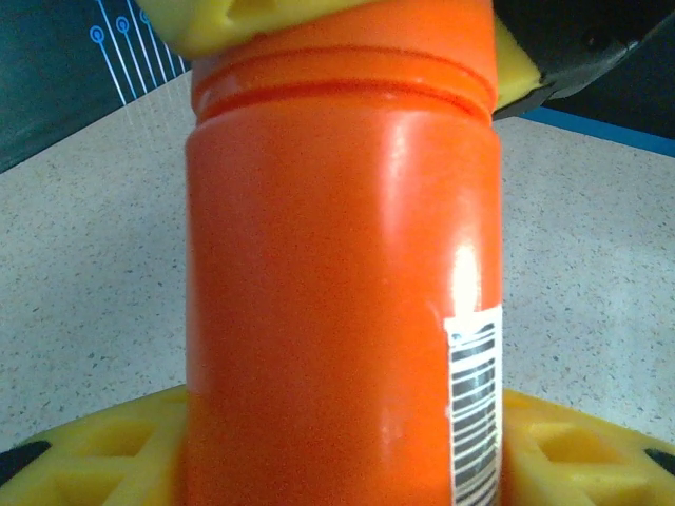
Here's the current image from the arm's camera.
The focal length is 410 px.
| excess range of the spot at x=50, y=125 relative to the bottle at x=338, y=274 | 407 mm. |
| the spot at x=92, y=226 depth estimate | 377 mm. |
| the spot at x=254, y=113 observed depth | 50 mm. |
| range the bottle at x=338, y=274 to the spot at x=50, y=125 | 538 mm. |
